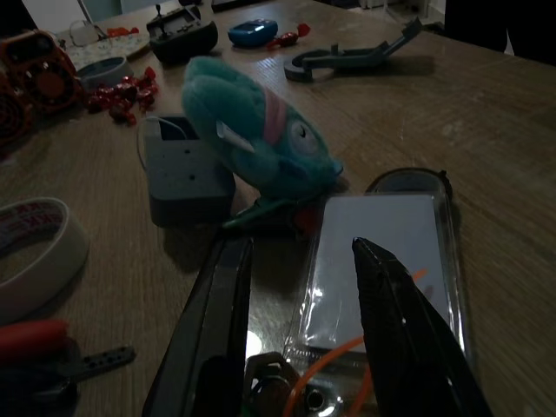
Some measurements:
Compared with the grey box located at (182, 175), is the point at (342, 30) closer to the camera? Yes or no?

no

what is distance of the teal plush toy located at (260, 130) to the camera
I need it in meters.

Somewhere near 0.184 m.

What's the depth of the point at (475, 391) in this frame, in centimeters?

That's 6.0 cm.

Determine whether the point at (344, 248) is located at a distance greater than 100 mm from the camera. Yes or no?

yes

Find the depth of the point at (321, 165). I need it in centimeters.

Close to 20.9 cm.

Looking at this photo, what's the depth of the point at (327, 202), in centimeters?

It's roughly 20.3 cm from the lens.

